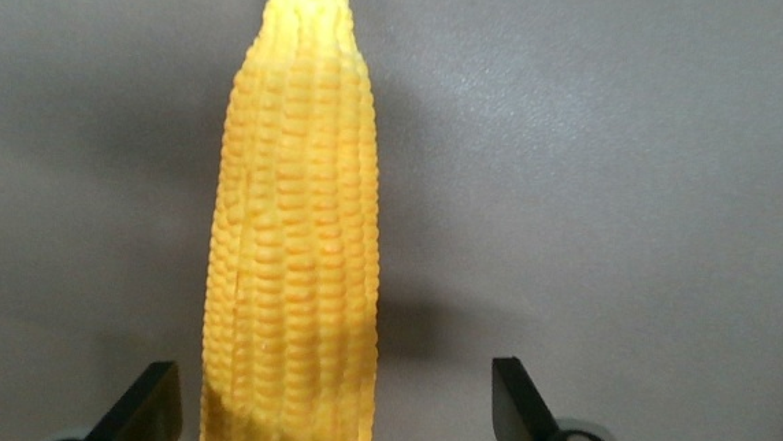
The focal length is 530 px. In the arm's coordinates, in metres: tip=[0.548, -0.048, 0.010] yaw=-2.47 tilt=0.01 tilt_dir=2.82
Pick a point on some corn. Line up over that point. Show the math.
Corn: at (289, 330)
Spot straight below the gripper: (338, 367)
Error right in the picture ~ -0.009 m
Error up in the picture ~ 0.027 m
Picture right, in the arm's axes = (cos(yaw), sin(yaw)) = (cos(-2.47), sin(-2.47)) = (-0.783, -0.622)
Picture up, in the arm's axes = (-sin(yaw), cos(yaw)) = (0.622, -0.783)
Move = error right * picture right + error up * picture up = -0.009 * (-0.783, -0.622) + 0.027 * (0.622, -0.783) = (0.024, -0.016) m
New position = tip + move = (0.548, -0.048) + (0.024, -0.016) = (0.572, -0.064) m
Length of the move = sqrt(0.024**2 + (-0.016)**2) = 0.029 m
Already lined up (within 0.02 m)? 0.029 >= 0.02, so no
